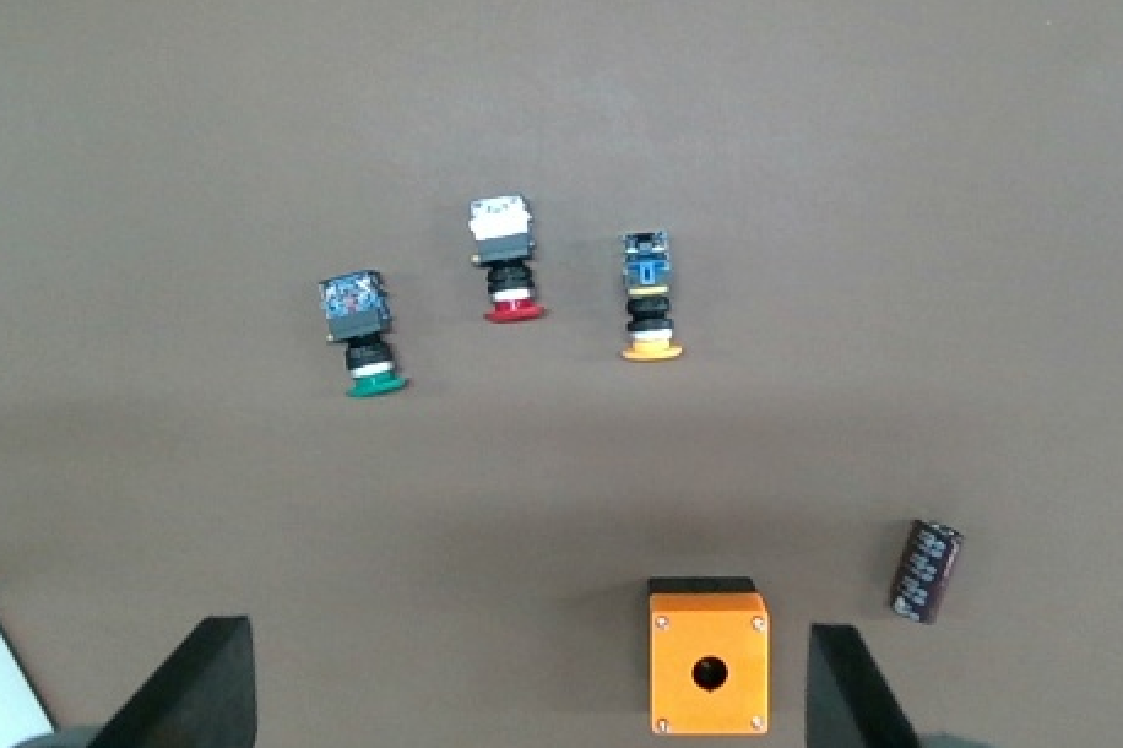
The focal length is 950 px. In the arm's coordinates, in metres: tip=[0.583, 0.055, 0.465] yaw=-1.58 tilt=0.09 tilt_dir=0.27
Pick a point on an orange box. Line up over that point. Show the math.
Orange box: pixel (707, 619)
Spot straight below the gripper: (597, 374)
Error right in the image: about 0.066 m
Error up in the image: about -0.146 m
Image right, in the arm's axes = (cos(yaw), sin(yaw)) = (cos(-1.58), sin(-1.58)) = (-0.009, -1.000)
Image up, in the arm's axes = (-sin(yaw), cos(yaw)) = (1.000, -0.009)
Move = error right * image right + error up * image up = 0.066 * (-0.009, -1.000) + (-0.146) * (1.000, -0.009) = (-0.147, -0.065) m
New position = tip + move = (0.583, 0.055) + (-0.147, -0.065) = (0.436, -0.010) m
Length of the move = sqrt((-0.147)^2 + (-0.065)^2) = 0.161 m
Already lined up (within 0.02 m)? 0.161 >= 0.02, so no
